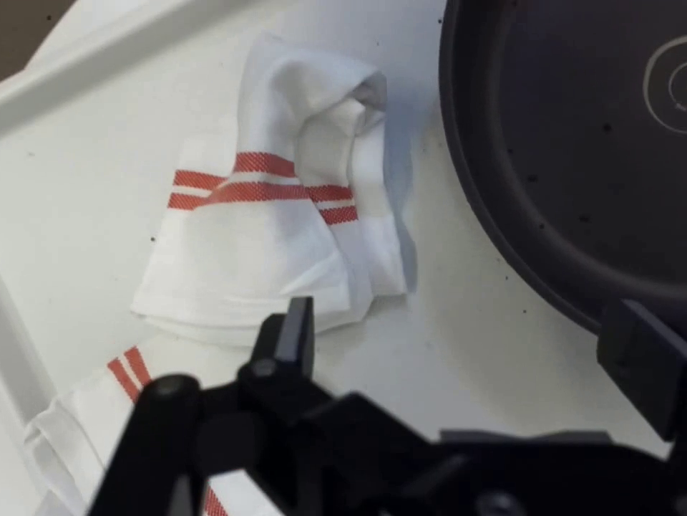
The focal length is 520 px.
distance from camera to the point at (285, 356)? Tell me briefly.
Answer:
4.9 in from the camera.
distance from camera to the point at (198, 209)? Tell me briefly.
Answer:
11.7 in from the camera.
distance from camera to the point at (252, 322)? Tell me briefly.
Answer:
11.1 in from the camera.
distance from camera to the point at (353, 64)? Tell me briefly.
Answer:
11.1 in from the camera.
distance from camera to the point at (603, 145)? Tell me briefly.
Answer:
12.4 in from the camera.
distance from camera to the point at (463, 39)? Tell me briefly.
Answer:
11.3 in from the camera.
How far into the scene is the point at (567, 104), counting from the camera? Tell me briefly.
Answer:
Depth: 12.4 in.
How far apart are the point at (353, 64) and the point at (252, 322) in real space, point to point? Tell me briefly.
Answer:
Just about 5.8 in.
